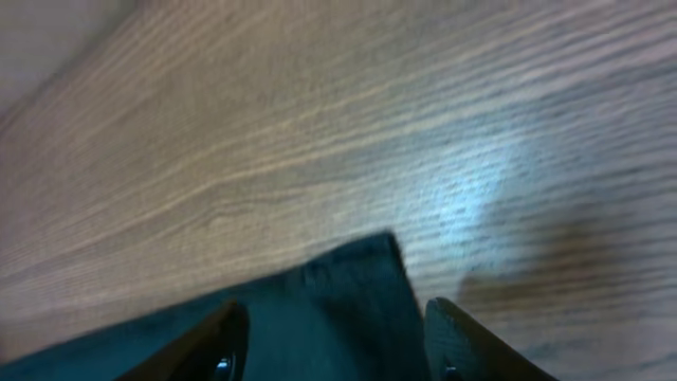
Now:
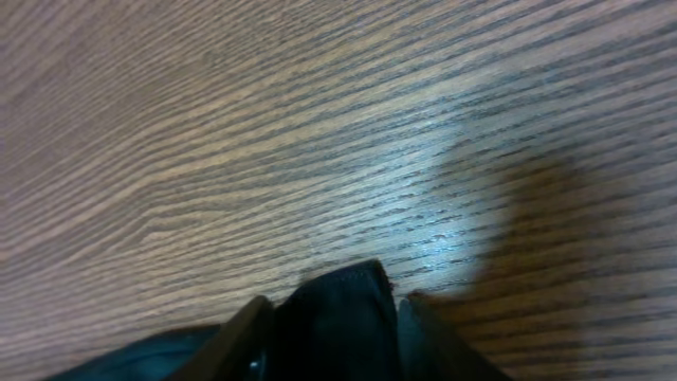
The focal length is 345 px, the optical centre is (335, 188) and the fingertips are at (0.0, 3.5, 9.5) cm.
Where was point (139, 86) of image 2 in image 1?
[211, 114]
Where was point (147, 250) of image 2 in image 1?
[214, 230]
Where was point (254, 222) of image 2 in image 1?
[289, 212]
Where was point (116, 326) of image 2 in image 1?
[190, 284]
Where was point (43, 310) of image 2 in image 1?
[137, 273]
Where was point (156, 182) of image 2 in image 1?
[221, 183]
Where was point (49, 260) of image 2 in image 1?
[141, 237]
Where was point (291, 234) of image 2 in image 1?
[313, 220]
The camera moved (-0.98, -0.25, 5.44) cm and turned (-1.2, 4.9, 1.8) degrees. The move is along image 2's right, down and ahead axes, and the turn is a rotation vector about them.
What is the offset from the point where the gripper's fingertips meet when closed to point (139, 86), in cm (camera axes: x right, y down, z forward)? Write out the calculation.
Same point in image 1: (211, 114)
Lens distortion: small, but the shift is too small to rely on once the turn is undone
Depth ≈ 14.7 cm
Right of the camera ≈ -8.5 cm
Down from the camera ≈ -4.4 cm
From the fingertips = (right, down, depth) - fingertips = (-8.5, -4.4, 14.7) - (0.0, 3.5, 9.5) = (-8.5, -7.9, 5.2) cm
Between the fingers? no
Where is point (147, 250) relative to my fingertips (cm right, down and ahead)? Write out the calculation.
Same point in image 1: (214, 230)
Lens distortion: small
With the camera's turn undone = (214, 230) rotated by (1.2, -4.9, -1.8) degrees = (181, 228)
Disparity in x = 181 - 147 = 34 px
Pixels from centre = 181 - 335 = -154 px
Depth = (focal length · move right - pixels from centre · move ahead) / disparity = (345 · (-0.98) - (-154) · 5.44) / 34 = (-338.1 - (-837.76)) / 34 = 499.66 / 34 = 14.7 cm
Right of the camera = (x - centre x) · depth / focal length = (147 - 335) · 14.7 / 345 = -8.0 cm
Down from the camera = (y - centre y) · depth / focal length = (250 - 188) · 14.7 / 345 = 2.6 cm
From the fingertips = (right, down, depth) - fingertips = (-8.0, 2.6, 14.7) - (0.0, 3.5, 9.5) = (-8.0, -0.9, 5.2) cm
Between the fingers? no
